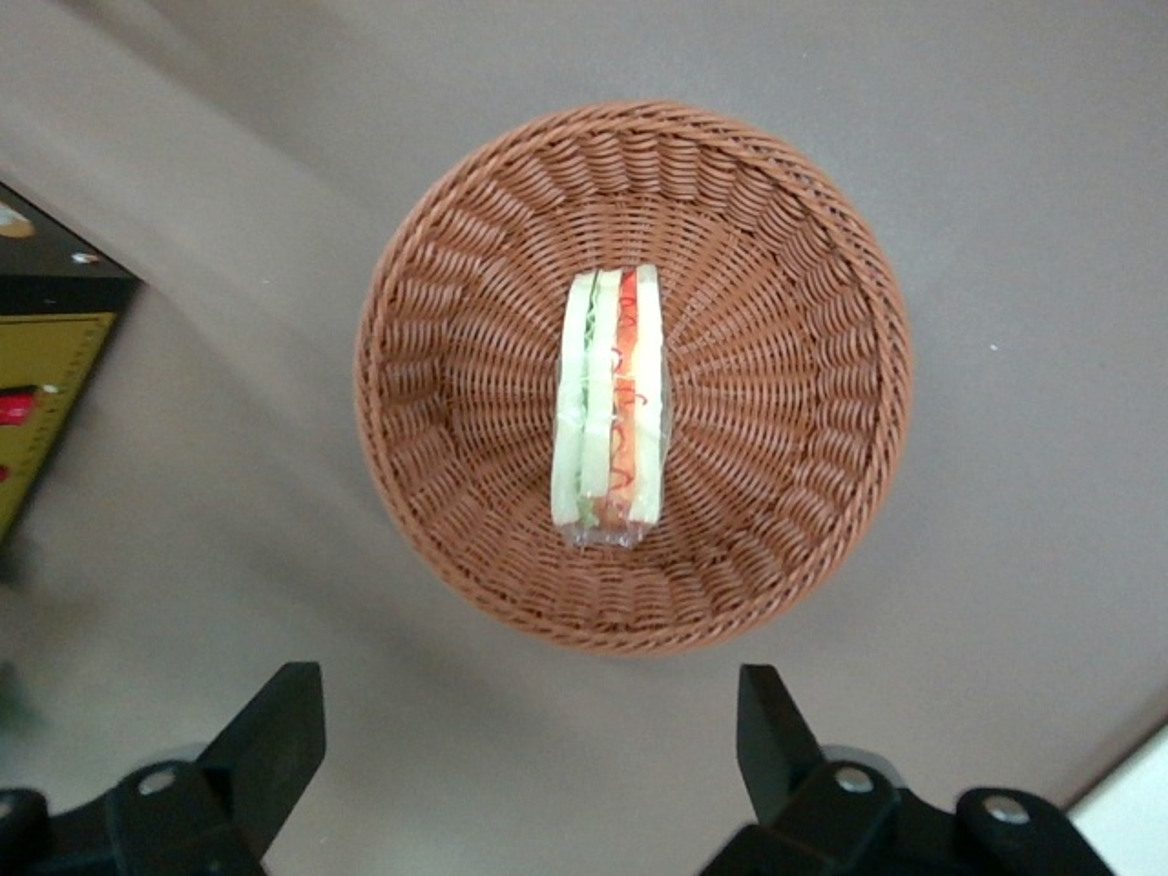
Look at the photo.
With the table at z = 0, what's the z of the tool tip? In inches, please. 10.9
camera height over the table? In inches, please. 16.7
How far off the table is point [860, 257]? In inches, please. 2.3
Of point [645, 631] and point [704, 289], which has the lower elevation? point [704, 289]
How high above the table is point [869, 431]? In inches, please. 1.9
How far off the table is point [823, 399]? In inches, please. 0.7
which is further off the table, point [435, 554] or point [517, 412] point [435, 554]
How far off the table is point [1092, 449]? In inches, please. 0.0
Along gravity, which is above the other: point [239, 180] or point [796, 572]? point [796, 572]
